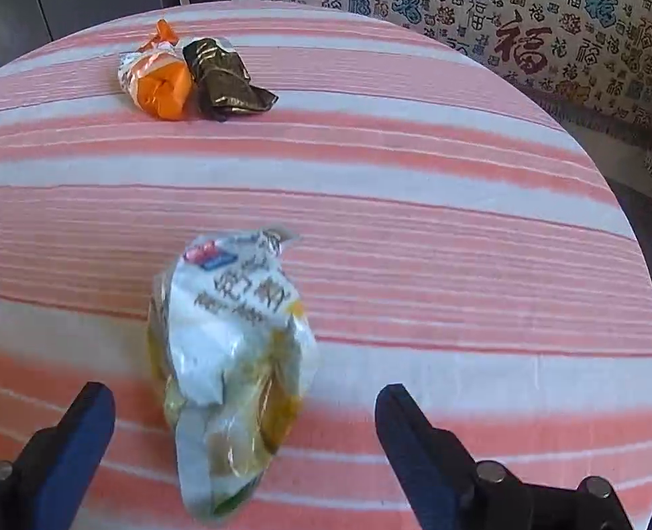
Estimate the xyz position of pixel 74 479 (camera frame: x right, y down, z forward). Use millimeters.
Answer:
(-54, 49, 71)

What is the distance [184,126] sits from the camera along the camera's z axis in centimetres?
24.8

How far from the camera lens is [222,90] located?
0.230 m

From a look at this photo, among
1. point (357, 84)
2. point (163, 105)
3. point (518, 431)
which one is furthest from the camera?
point (357, 84)

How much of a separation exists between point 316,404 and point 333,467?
26 mm

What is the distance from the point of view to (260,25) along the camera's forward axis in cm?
36.4

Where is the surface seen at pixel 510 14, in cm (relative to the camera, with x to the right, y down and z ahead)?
(39.5, -48.6, 65.3)

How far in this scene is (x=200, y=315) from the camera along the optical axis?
113 millimetres

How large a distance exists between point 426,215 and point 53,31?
1.159 m

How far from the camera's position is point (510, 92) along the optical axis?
320 mm

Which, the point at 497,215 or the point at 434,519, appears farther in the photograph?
the point at 497,215

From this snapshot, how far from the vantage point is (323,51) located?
327mm

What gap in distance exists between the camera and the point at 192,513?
0.114m

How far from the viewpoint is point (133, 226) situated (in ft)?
0.641

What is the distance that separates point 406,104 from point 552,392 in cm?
21.3

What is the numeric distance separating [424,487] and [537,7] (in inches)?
34.49

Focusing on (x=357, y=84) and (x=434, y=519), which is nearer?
(x=434, y=519)

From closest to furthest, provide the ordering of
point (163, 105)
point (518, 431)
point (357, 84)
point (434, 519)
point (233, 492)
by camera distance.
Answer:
1. point (434, 519)
2. point (233, 492)
3. point (518, 431)
4. point (163, 105)
5. point (357, 84)

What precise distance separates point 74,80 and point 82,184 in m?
0.162

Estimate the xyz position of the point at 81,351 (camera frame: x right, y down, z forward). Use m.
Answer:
(-0.104, 0.038, 0.152)

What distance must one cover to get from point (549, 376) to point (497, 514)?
12.2 cm

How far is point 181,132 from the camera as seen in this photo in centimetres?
24.4

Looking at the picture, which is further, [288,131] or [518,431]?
[288,131]
